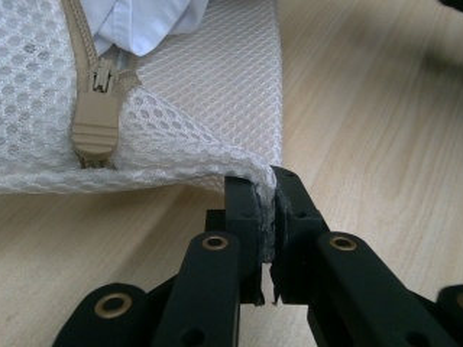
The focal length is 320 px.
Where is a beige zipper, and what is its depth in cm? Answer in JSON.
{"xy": [104, 83], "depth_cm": 9.9}
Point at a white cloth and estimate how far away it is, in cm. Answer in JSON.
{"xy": [130, 23], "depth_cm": 12.8}
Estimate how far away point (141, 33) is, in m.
0.127
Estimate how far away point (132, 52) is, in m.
0.130
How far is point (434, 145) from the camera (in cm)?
16.9
